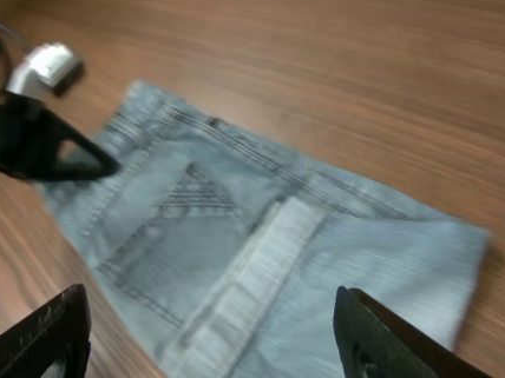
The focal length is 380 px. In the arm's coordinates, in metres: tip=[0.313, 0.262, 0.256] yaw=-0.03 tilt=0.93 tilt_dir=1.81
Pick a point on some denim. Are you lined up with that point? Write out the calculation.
Denim: at (222, 236)
Going straight down, the gripper lands at: (324, 337)
Gap right in the image ≈ -0.092 m
Gap up in the image ≈ 0.095 m
Image right, in the arm's axes = (cos(yaw), sin(yaw)) = (cos(-0.03), sin(-0.03)) = (1.000, -0.030)
Image up, in the arm's axes = (-sin(yaw), cos(yaw)) = (0.030, 1.000)
Move = gap right × image right + gap up × image up = -0.092 × (1.000, -0.030) + 0.095 × (0.030, 1.000) = (-0.089, 0.098) m
Goal = tip + move = (0.313, 0.262) + (-0.089, 0.098) = (0.224, 0.360) m
Length of the move = √((-0.089)² + 0.098²) = 0.132 m
Lined up (within 0.02 m)? 0.132 ≥ 0.02, so no
